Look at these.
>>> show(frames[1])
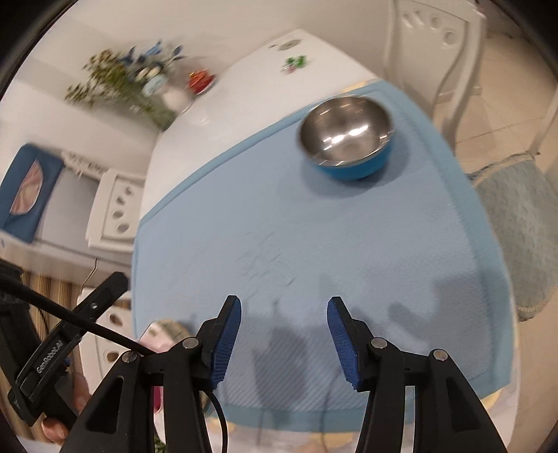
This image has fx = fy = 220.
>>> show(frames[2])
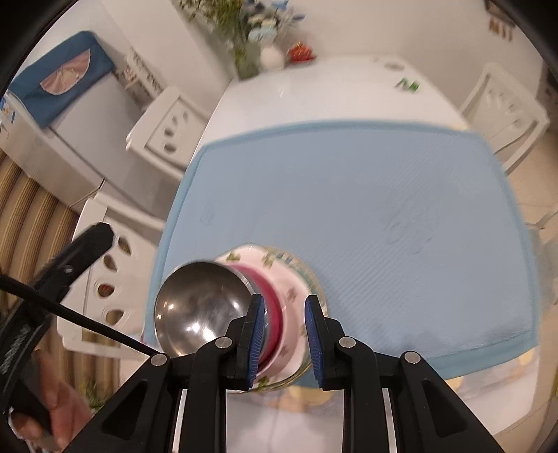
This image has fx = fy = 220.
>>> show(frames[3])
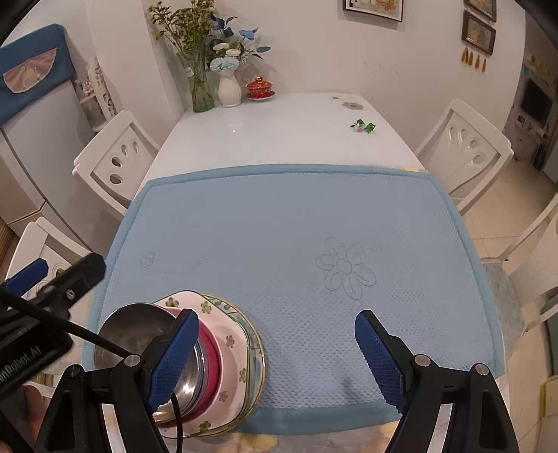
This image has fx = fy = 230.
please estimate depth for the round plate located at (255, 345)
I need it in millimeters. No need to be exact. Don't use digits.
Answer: two hundred forty-two millimetres
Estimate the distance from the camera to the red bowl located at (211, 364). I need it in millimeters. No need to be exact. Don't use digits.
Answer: one hundred eighty-two millimetres
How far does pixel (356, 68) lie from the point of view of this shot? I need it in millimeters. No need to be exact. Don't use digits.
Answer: eight hundred two millimetres
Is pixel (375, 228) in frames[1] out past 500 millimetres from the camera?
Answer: no
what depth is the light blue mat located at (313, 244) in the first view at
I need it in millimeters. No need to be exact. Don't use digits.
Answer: two hundred seventy-five millimetres
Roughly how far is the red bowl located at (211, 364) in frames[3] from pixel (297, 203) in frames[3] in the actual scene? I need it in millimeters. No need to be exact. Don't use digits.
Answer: three hundred twenty-one millimetres
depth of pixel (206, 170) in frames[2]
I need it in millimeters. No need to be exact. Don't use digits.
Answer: four hundred fifty-two millimetres
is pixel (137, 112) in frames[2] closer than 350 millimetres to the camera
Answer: no
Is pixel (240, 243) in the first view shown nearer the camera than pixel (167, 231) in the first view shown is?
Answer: yes
